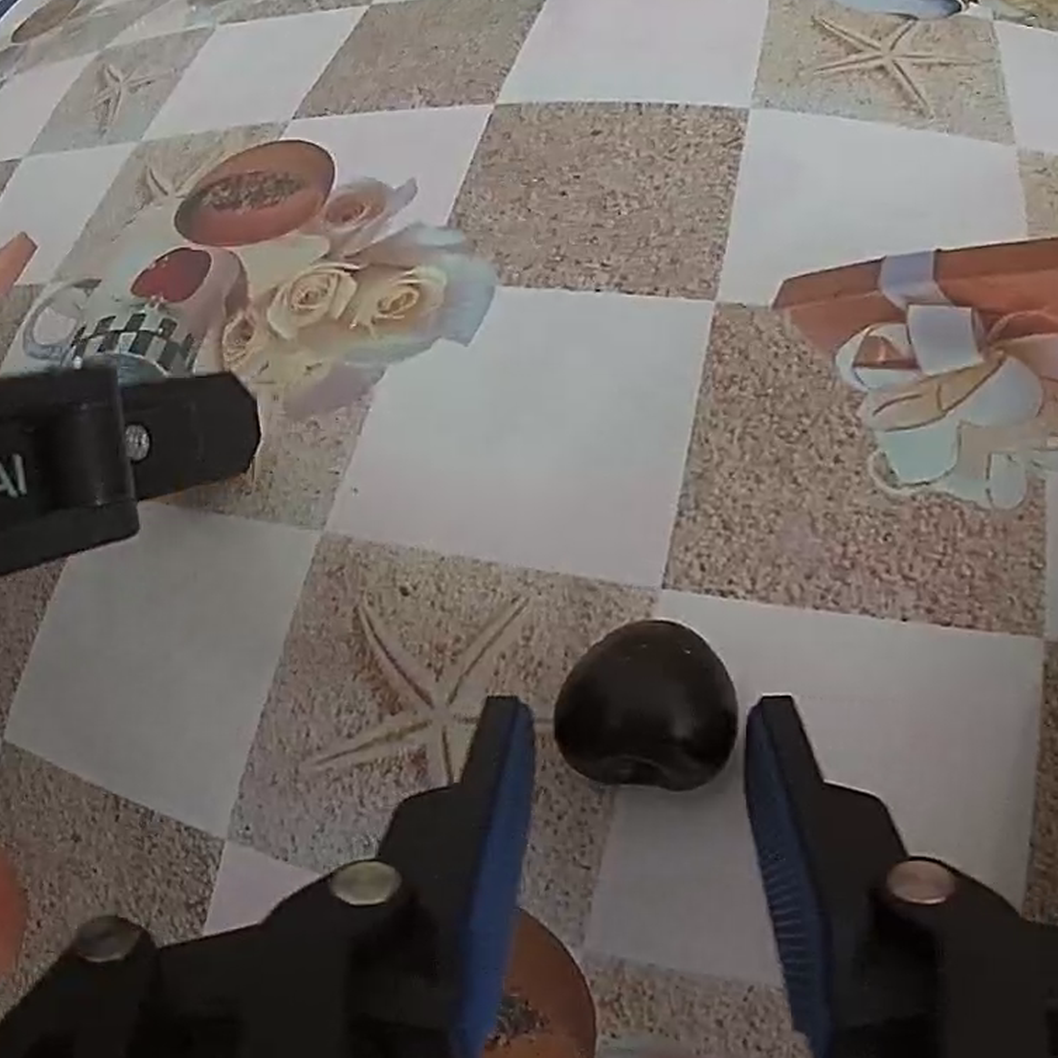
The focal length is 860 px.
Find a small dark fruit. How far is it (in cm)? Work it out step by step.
Pixel: (645, 711)
Edges: (560, 694), (736, 711)
Size in pixels = √((736 - 560)² + (711 - 694)²) = 177 px
Real size ≈ 2.5 cm
Depth = focal length × real size / size in pixels = 860 × 2.5 / 177 = 12.1 cm
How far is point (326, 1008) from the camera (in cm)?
6.0
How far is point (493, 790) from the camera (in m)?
0.097
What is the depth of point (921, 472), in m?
0.148
